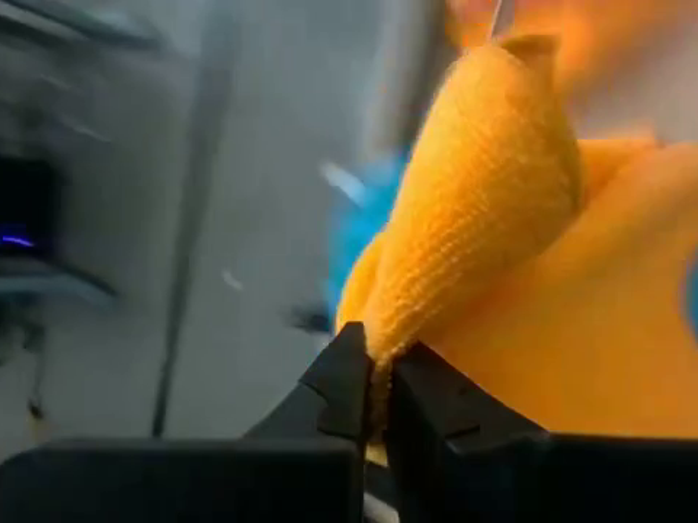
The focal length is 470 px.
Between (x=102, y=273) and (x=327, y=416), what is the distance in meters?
2.63

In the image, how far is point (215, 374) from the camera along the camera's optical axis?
6.160 feet

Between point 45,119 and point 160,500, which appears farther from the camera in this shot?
point 45,119

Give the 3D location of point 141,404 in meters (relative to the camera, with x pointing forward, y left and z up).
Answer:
(2.162, 0.974, -0.673)

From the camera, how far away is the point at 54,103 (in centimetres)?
263.0

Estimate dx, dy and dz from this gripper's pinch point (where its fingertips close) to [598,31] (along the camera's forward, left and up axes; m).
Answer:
(0.226, -0.169, 0.182)

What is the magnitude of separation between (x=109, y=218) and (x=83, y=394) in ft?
3.15

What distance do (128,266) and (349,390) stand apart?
241.5cm

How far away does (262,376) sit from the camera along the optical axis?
173.7cm

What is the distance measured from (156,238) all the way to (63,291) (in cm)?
79.3

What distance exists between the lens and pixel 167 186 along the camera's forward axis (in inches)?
82.27

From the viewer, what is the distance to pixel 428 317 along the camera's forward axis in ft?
0.32

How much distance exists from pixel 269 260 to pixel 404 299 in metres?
1.66

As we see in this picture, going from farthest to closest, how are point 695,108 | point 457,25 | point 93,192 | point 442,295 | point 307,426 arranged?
point 93,192
point 457,25
point 695,108
point 442,295
point 307,426

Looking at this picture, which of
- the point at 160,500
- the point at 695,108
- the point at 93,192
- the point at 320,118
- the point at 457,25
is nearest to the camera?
the point at 160,500

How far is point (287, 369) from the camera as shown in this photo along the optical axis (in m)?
1.67

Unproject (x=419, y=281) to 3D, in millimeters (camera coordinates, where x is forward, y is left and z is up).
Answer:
(98, -15, -4)

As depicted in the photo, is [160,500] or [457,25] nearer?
[160,500]

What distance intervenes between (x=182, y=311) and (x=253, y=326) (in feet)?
1.42

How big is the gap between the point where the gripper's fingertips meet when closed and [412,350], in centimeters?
2.2

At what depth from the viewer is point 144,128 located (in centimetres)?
220.3

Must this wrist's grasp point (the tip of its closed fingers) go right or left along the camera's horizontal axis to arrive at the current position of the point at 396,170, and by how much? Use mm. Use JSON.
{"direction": "right", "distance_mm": 33}

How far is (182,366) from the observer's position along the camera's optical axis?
199.8cm

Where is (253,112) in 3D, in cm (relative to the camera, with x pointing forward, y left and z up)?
(180.8, 36.9, 57.5)

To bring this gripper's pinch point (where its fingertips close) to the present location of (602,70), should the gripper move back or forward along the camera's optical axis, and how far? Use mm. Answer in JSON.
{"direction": "forward", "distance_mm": 231}

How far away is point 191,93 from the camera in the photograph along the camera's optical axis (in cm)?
202.4
